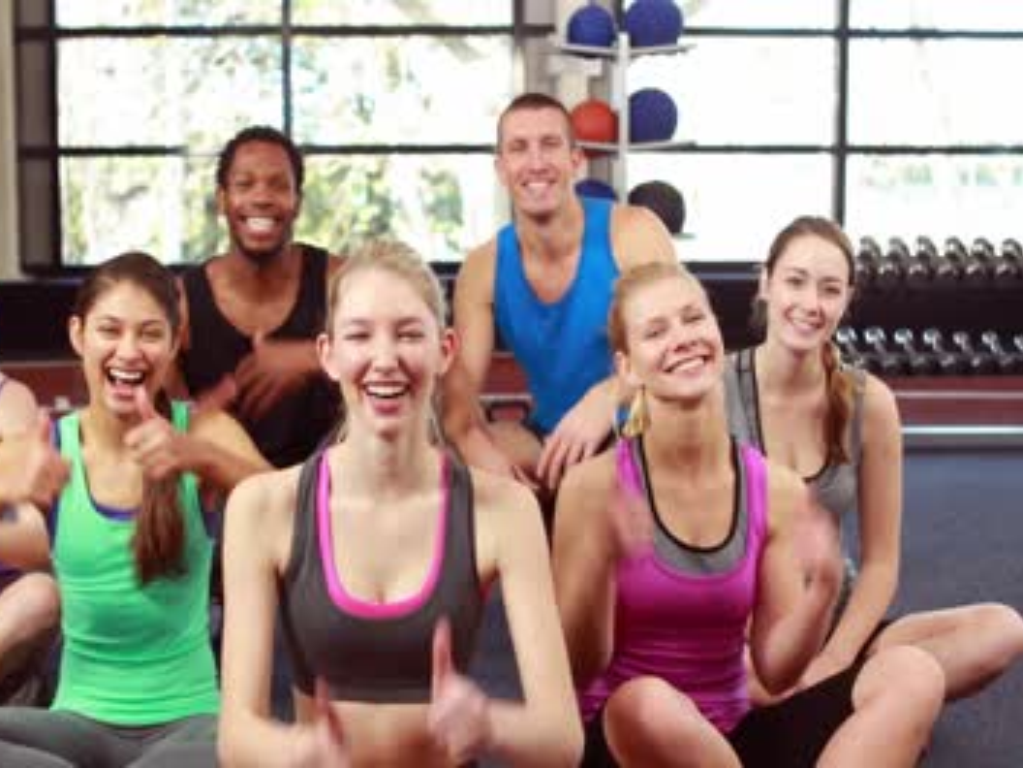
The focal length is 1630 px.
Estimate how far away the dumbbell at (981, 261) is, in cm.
587.3
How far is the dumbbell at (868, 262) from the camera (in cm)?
577.7
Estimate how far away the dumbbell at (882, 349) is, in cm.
579.7
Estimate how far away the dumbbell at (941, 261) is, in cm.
584.4
